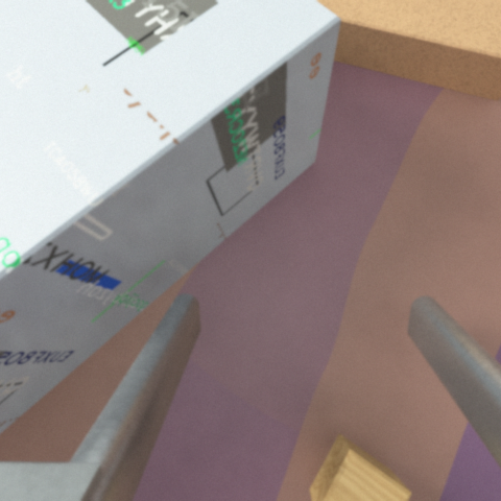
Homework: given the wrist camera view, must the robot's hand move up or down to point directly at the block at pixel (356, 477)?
down
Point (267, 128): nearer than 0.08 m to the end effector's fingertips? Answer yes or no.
yes
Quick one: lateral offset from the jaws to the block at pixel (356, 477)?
right by 0.013 m
